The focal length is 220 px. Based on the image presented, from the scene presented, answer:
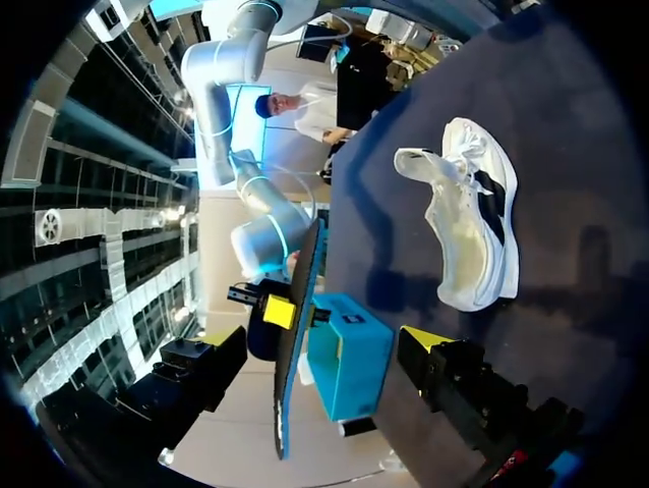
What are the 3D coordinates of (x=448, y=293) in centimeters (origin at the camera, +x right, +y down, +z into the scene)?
(14.5, 5.8, 21.8)

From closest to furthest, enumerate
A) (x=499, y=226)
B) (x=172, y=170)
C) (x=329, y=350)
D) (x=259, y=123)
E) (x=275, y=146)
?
(x=499, y=226) < (x=329, y=350) < (x=259, y=123) < (x=275, y=146) < (x=172, y=170)

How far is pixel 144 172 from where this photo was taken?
12.629 feet

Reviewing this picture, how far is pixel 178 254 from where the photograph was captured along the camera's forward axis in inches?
229.24

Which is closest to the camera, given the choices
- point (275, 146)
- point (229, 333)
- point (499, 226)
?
point (229, 333)

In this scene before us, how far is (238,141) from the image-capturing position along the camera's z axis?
1690mm

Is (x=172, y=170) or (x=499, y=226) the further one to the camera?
(x=172, y=170)

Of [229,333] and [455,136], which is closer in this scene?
[229,333]

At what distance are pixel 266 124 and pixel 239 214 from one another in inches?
41.05

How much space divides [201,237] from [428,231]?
7.991 ft

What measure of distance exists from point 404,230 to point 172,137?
6762 mm

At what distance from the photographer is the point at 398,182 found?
51.2 cm

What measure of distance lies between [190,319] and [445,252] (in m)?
7.589

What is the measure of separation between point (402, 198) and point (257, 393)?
229.1cm

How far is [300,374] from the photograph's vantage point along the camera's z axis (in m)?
1.703

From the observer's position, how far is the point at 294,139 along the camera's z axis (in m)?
2.061

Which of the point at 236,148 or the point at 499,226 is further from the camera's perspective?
the point at 236,148

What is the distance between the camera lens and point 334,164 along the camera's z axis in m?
1.059

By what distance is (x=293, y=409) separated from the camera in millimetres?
1623

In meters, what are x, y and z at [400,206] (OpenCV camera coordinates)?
(0.188, -0.094, 0.507)

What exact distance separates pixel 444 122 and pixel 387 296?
0.443 meters

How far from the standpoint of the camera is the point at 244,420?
136.9 centimetres

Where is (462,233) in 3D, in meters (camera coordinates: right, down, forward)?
(0.195, -0.015, 0.260)
